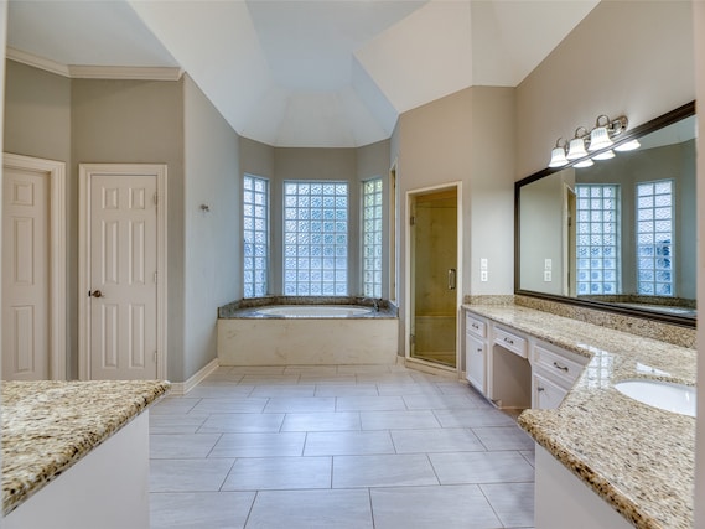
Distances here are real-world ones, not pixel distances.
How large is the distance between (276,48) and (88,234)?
8.73ft

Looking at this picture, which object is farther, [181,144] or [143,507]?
[181,144]

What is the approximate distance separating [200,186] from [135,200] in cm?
59

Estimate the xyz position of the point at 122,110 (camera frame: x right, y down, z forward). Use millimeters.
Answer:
(-2057, -1370, 3339)

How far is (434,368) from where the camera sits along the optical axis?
13.1 feet

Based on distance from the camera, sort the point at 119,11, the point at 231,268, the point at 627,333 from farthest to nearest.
the point at 231,268
the point at 119,11
the point at 627,333

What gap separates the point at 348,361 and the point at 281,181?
2874 millimetres

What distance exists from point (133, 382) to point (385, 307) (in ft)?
13.1

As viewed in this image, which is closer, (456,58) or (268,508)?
(268,508)

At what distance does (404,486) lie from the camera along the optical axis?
6.55ft

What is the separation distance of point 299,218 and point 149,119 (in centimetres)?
260

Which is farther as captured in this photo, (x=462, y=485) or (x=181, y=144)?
(x=181, y=144)

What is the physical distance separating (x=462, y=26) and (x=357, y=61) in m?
1.22

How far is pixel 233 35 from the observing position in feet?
11.6

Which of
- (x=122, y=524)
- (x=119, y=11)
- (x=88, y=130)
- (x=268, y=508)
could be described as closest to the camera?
(x=122, y=524)

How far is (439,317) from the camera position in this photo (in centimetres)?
439

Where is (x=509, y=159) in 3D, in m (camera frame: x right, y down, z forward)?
(1.54, -1.03, 3.66)

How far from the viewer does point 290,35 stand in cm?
379

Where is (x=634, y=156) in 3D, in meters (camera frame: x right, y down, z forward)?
(1.68, -0.64, 2.22)

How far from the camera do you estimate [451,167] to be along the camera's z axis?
3.76 meters

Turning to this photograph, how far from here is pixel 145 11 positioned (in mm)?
2639

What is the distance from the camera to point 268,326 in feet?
14.3

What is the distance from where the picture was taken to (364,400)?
3.22m
